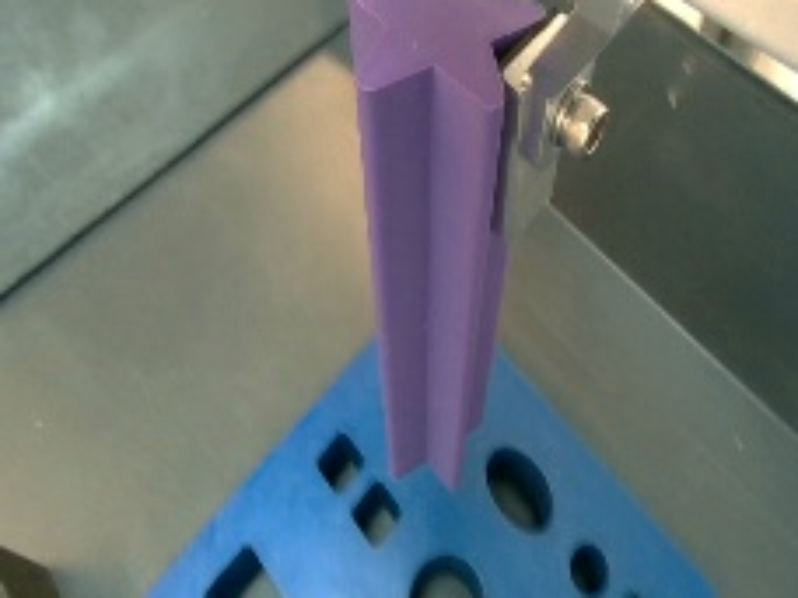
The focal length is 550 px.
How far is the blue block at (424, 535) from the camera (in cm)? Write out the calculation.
True size ≈ 26.4 cm
Edges: (201, 535), (659, 535)
Size in pixels = 659 - 201 = 458 px
Distance = focal length * true size / size in pixels = 550 * 26.4 / 458 = 31.7 cm
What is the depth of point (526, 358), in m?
0.414
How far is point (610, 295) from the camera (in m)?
0.439
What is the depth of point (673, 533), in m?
0.363
